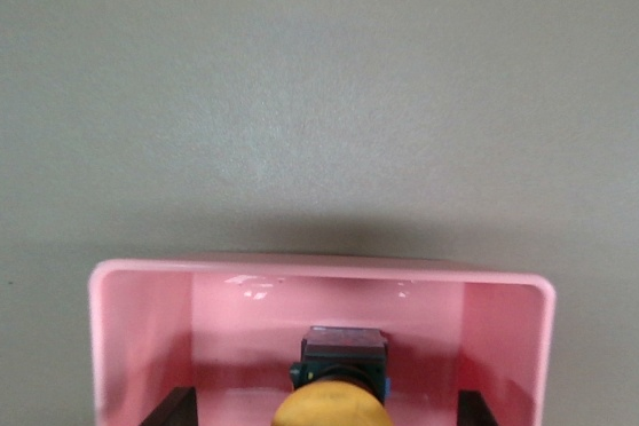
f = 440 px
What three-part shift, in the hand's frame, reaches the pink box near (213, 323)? left by 57 millimetres, up by 16 millimetres, forward by 45 millimetres
